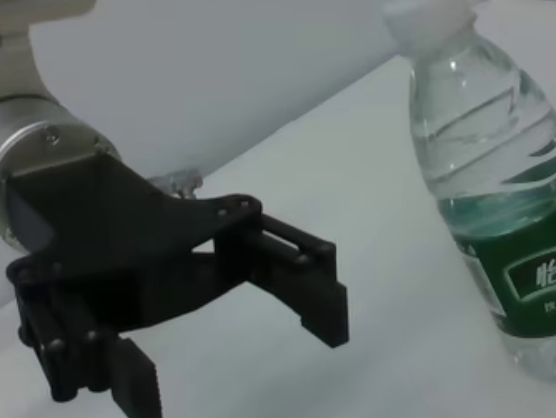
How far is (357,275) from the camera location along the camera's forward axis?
1.976 ft

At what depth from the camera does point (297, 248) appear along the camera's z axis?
349mm

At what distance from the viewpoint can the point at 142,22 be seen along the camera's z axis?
859 mm

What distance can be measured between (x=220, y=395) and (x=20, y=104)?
0.727ft

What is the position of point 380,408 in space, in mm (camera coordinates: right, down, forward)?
(49, 95, 479)

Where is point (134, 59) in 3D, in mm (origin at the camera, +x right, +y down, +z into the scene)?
(-123, -128, 866)

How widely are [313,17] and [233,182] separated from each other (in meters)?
0.173

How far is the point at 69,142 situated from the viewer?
395 mm

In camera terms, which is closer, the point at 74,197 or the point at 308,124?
the point at 74,197

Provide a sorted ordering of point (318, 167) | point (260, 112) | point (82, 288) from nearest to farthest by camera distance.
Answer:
1. point (82, 288)
2. point (318, 167)
3. point (260, 112)

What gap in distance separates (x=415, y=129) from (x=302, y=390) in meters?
0.179

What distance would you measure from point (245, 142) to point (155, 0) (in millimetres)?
149

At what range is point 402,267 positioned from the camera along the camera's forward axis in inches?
23.08

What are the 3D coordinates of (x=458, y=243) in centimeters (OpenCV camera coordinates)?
(7.5, 1.5, 41.8)

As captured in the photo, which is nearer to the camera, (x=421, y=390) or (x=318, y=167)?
(x=421, y=390)

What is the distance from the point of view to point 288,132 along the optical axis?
884 millimetres

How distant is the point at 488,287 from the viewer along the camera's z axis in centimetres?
41.7

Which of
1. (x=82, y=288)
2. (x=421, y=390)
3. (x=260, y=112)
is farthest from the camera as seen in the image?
(x=260, y=112)

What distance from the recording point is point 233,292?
666 millimetres

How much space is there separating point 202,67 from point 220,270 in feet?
1.806

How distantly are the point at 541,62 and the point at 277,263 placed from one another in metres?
0.461

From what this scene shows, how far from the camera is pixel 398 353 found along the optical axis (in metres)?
0.512

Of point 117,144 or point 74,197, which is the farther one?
point 117,144
